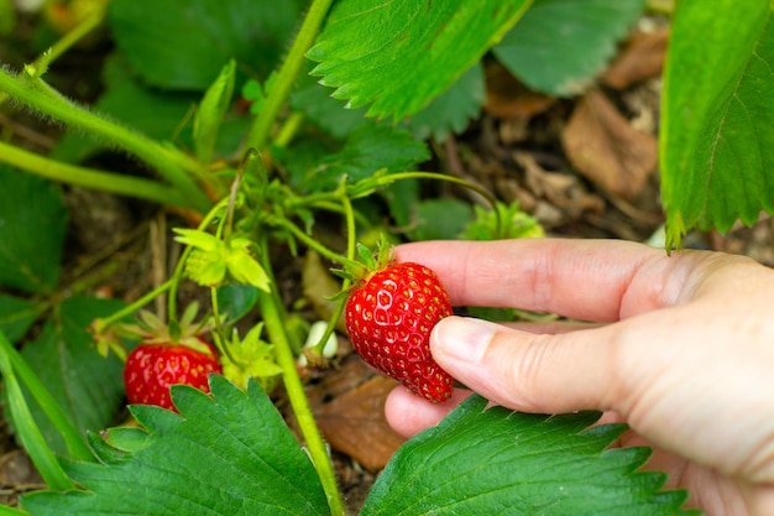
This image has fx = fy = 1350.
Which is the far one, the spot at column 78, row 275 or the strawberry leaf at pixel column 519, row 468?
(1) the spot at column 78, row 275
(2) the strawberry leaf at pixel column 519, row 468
(1) the spot at column 78, row 275
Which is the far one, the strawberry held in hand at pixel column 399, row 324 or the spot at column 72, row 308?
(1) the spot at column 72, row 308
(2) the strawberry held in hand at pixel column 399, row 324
(1) the spot at column 72, row 308
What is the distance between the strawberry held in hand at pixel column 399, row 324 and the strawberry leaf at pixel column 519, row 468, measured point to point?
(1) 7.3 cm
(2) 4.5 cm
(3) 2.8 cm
(2) 4.5 cm
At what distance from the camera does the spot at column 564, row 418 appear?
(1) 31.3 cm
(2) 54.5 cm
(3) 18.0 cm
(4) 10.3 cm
(1) 31.3 cm
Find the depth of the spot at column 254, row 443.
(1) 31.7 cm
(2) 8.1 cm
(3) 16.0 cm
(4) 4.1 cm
(1) 31.7 cm
